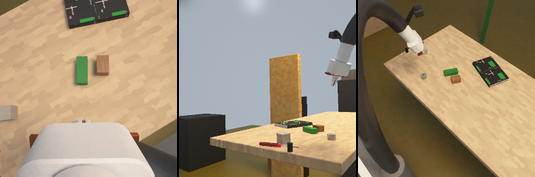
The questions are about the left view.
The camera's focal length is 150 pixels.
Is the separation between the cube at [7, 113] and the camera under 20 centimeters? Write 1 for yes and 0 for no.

0

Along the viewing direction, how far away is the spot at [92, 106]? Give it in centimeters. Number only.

37.9

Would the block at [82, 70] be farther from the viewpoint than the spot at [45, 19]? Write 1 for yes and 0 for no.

0

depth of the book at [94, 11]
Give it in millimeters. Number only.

422

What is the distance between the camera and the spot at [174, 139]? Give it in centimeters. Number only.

110.5

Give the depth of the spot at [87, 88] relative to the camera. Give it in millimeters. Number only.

390

